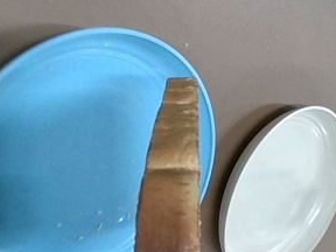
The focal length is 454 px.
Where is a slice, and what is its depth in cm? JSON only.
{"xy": [171, 208], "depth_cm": 13.1}
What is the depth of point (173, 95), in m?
0.199
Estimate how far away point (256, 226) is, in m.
0.501
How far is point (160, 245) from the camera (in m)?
0.127
